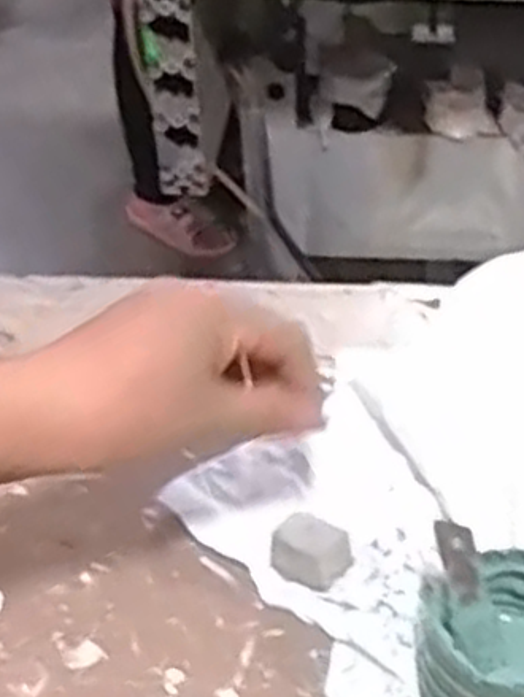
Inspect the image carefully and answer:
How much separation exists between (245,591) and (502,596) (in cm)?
12.0

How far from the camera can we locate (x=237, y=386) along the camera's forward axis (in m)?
0.420

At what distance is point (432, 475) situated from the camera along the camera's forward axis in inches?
19.66

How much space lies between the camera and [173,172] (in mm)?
1260

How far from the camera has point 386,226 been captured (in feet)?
5.132

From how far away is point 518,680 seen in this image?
0.376 metres

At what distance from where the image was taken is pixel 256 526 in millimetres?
505

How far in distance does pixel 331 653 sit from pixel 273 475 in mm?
100

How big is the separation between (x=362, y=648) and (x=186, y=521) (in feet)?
0.346

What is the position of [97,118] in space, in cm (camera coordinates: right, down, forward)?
(-35.6, -49.6, 251.6)

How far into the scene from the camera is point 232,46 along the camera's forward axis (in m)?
1.369

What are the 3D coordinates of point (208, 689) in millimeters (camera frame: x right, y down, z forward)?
(-23, 143, 453)

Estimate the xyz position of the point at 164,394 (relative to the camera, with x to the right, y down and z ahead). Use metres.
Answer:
(-0.035, 0.017, 0.398)

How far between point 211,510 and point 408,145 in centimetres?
108.9

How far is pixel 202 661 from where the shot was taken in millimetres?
463

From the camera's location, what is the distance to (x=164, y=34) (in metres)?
1.174

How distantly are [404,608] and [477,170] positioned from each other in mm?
1154

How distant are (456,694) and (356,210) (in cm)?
120.8
